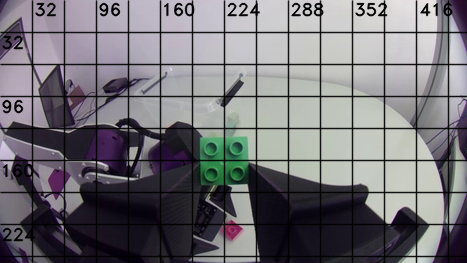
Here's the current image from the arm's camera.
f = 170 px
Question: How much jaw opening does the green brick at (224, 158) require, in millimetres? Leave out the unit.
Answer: 33

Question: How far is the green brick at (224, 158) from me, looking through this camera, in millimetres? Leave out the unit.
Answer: 109

